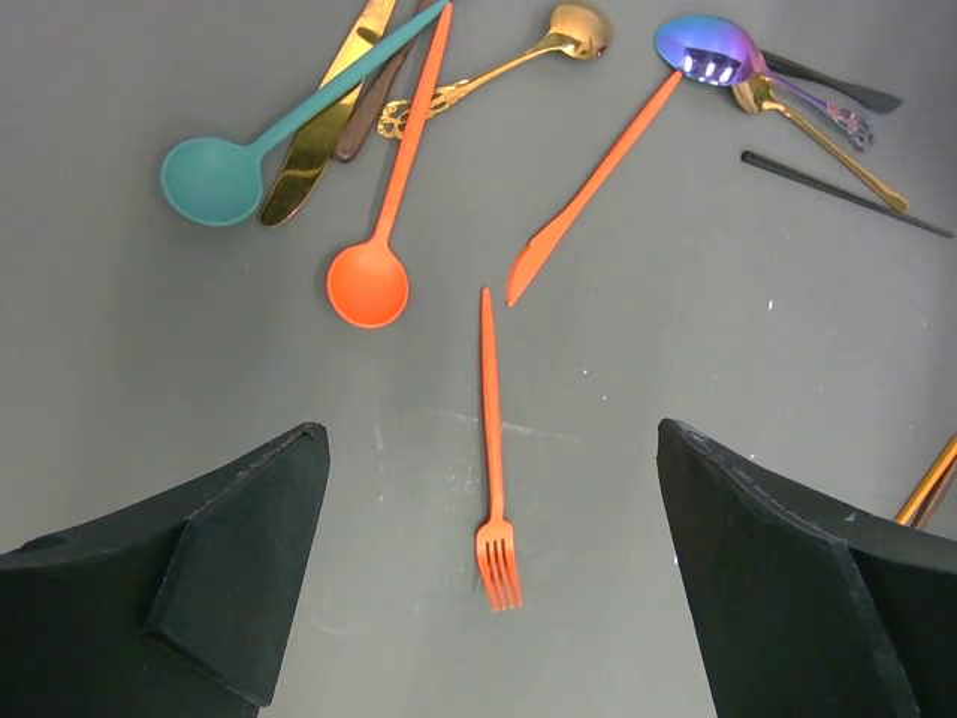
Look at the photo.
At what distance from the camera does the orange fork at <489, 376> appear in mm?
~330 millimeters.
